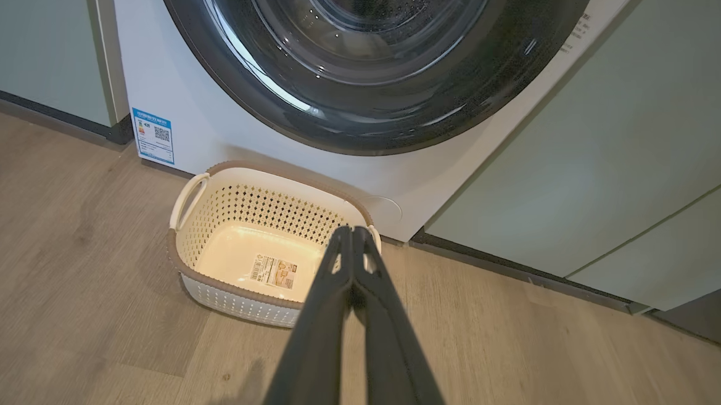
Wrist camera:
### Need depth of point (x=685, y=89) from the camera. I need it in meters.
0.386 metres

### What's the range from the camera to point (x=466, y=299) in meters?
0.701 metres

### Check whether the distance from the camera to point (x=345, y=29) exceeds 0.89 metres. Answer yes or no.
No

### Can you tell if point (x=572, y=74) is closer to the camera than point (x=546, y=126)? Answer yes or no.
Yes

### How far is point (x=230, y=85) from where the picture was taken in meters?
0.412 metres

### How far back from the lens is point (x=446, y=41) in meters?
0.370 metres

### How far do you reckon point (x=230, y=85) is from point (x=546, y=126) in meters?
0.464 metres

